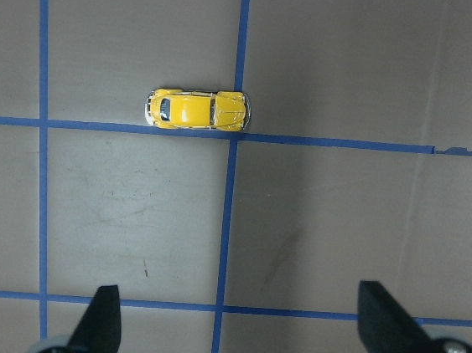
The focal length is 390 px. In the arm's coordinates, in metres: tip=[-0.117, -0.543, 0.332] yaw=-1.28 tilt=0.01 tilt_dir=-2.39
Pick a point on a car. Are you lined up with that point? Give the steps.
Car: at (223, 110)
Spot straight below the gripper: (216, 165)
Offset right in the image ≈ 0.009 m
Offset up in the image ≈ 0.071 m
Image right, in the arm's axes = (cos(yaw), sin(yaw)) = (cos(-1.28), sin(-1.28)) = (0.287, -0.958)
Image up, in the arm's axes = (-sin(yaw), cos(yaw)) = (0.958, 0.287)
Move = offset right × image right + offset up × image up = 0.009 × (0.287, -0.958) + 0.071 × (0.958, 0.287) = (0.071, 0.012) m
New position = tip + move = (-0.117, -0.543) + (0.071, 0.012) = (-0.046, -0.531) m
Distance to move = √(0.071² + 0.012²) = 0.072 m
Lined up (within 0.02 m)? 0.072 ≥ 0.02, so no
